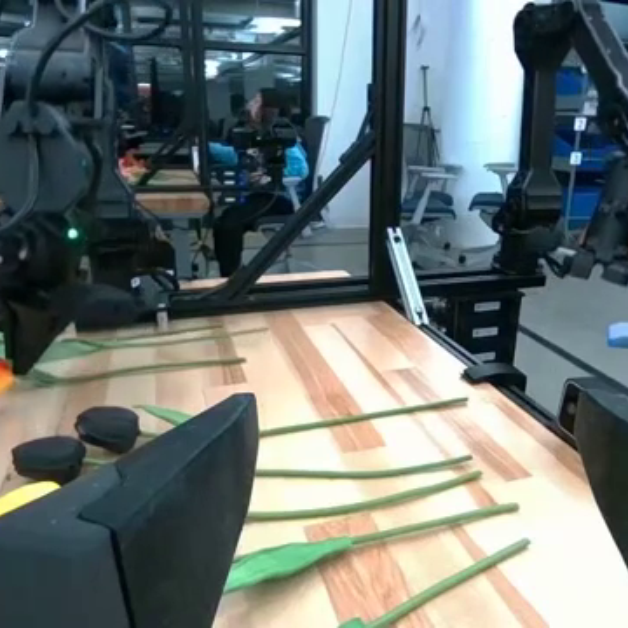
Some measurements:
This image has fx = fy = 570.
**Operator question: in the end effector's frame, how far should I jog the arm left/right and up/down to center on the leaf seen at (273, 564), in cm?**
7.2 left; 20.1 down

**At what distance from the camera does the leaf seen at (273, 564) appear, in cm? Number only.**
34.3

